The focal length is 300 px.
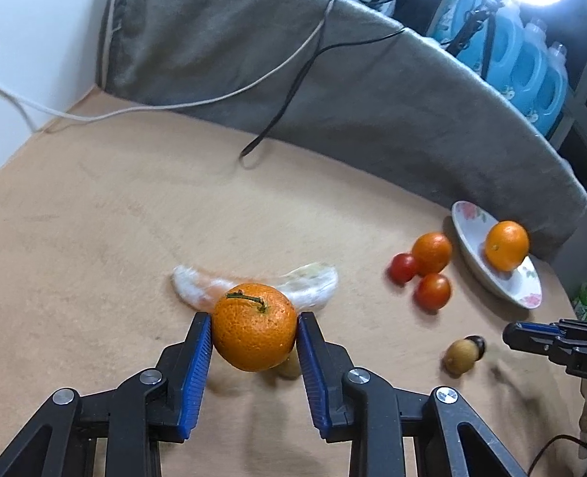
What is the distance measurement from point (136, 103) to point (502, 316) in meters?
0.50

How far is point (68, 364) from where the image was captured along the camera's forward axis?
10.3 centimetres

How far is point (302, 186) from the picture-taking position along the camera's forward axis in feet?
0.95

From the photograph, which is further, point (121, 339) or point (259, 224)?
point (259, 224)

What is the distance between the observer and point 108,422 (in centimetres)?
5.5

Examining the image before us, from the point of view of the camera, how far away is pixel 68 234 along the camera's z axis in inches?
5.93

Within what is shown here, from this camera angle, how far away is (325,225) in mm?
258

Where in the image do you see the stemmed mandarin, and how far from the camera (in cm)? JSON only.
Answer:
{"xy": [253, 328], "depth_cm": 10.4}

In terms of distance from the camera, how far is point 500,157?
0.34 m

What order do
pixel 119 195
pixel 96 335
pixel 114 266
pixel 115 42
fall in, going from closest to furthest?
1. pixel 96 335
2. pixel 114 266
3. pixel 119 195
4. pixel 115 42

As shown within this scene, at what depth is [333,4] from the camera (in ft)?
0.77

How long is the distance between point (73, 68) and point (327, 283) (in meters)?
0.33

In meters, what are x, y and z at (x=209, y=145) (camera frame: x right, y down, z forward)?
(-0.083, -0.095, 0.283)

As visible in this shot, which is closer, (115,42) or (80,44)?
(80,44)

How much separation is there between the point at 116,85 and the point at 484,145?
0.48 m

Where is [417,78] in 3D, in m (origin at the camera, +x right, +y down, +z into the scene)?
(0.148, -0.180, 0.285)

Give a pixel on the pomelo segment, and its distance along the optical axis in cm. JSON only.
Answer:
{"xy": [309, 282], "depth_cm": 18.3}

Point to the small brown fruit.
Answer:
[288,366]

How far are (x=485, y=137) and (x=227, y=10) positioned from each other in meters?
0.35

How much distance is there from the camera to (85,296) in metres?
0.13
